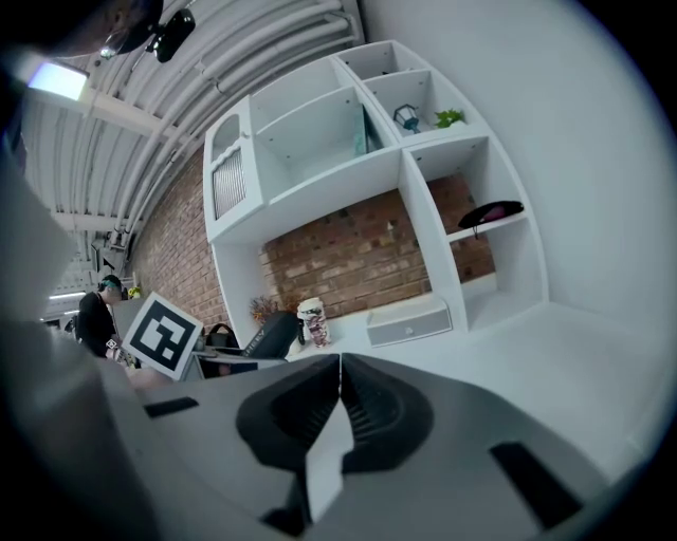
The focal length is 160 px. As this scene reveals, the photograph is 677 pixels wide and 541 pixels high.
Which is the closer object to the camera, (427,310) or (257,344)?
(257,344)

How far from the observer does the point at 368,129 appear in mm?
445

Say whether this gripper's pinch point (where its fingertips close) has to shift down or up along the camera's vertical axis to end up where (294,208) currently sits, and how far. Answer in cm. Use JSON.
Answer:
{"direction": "up", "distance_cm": 26.9}

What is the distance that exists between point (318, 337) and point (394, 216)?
1.863ft

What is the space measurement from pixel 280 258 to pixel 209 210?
0.38m

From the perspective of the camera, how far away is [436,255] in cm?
39.2

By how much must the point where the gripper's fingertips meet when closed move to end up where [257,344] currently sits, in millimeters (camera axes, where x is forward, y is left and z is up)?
(92, 109, -47)

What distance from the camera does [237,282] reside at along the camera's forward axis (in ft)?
1.84

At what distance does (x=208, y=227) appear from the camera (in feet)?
1.59

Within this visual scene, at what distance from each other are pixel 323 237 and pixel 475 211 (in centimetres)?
57.6

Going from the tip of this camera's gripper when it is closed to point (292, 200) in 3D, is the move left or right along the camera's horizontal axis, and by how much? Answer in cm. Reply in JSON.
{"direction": "left", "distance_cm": 13.7}

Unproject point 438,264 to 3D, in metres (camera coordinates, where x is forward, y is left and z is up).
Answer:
(0.395, -0.266, 0.024)

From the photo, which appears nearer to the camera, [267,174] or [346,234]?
[267,174]

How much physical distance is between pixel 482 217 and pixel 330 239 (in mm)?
562

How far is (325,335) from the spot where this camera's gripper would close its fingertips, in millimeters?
483

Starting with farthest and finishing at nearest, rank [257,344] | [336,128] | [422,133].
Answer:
[336,128]
[422,133]
[257,344]

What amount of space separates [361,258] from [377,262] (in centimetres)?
7.0

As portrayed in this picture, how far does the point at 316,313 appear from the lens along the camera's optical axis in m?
0.55

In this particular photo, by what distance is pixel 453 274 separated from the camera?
0.32 m

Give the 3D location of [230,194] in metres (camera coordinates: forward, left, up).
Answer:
(0.460, 0.384, 0.274)

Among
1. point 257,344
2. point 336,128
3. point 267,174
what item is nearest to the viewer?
point 257,344

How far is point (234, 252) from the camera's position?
0.58 metres

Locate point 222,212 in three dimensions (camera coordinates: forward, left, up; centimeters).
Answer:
(47.2, 41.7, 21.5)

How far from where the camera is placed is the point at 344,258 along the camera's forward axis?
69.6cm

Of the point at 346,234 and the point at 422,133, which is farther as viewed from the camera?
the point at 346,234

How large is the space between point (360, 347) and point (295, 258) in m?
0.49

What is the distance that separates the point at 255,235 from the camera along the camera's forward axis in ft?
1.94
